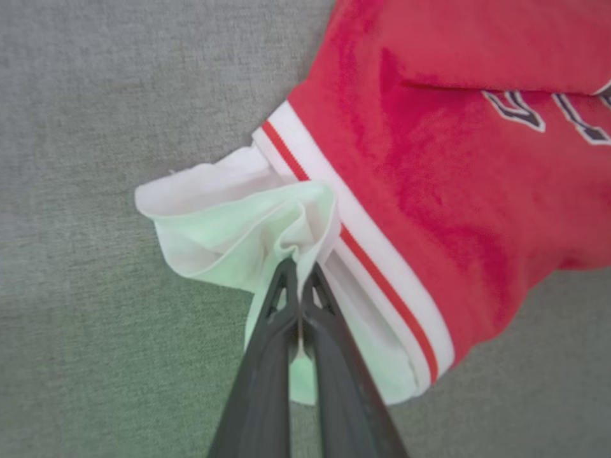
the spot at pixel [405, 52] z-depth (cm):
11.5
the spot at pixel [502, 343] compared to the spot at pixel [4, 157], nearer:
spot at pixel [4, 157]
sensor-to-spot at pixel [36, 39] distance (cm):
10.8
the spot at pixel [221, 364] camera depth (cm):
11.7
